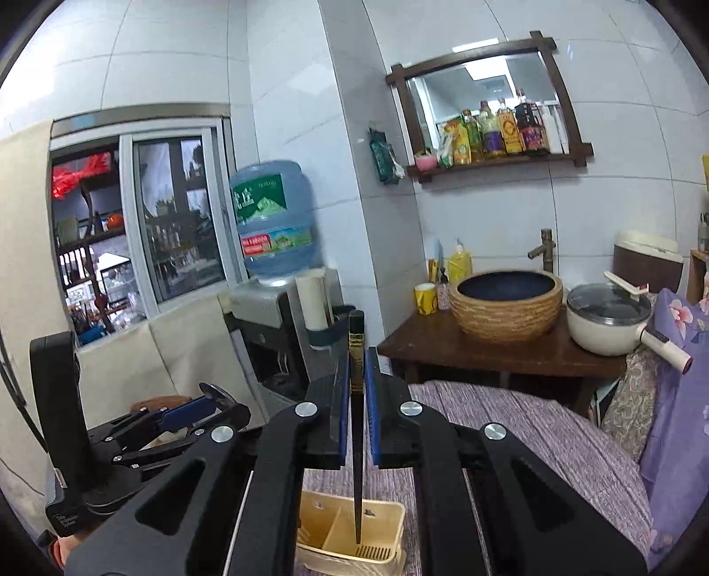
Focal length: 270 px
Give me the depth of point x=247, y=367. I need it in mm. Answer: ~1027mm
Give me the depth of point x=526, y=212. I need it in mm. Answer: ~858mm
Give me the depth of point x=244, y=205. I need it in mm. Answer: ~788mm
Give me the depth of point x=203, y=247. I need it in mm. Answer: ~962mm
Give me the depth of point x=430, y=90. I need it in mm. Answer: ~907mm
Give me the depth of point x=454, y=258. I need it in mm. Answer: ~1030mm
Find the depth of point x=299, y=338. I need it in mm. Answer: ~832mm
